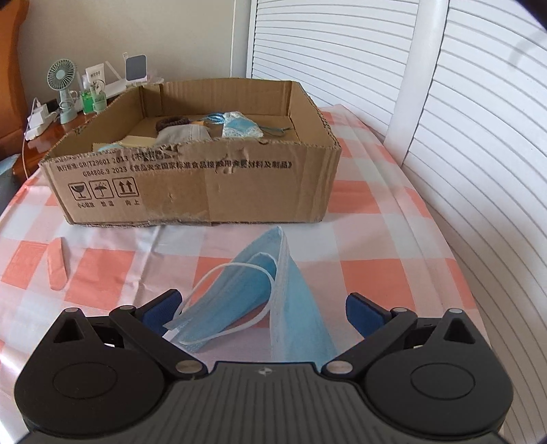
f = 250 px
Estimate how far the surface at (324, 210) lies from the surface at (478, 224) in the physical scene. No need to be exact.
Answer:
It's about 24 cm.
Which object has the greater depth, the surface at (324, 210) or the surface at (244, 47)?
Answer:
The surface at (244, 47), by depth.
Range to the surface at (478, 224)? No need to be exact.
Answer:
Close to 25 cm.
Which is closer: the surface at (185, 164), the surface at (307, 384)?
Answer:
Going with the surface at (307, 384).
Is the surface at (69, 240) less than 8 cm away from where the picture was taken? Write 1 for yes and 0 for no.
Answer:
0
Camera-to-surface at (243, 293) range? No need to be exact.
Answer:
The depth is 14 cm.
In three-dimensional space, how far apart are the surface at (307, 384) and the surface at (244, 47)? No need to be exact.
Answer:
107 cm or so.
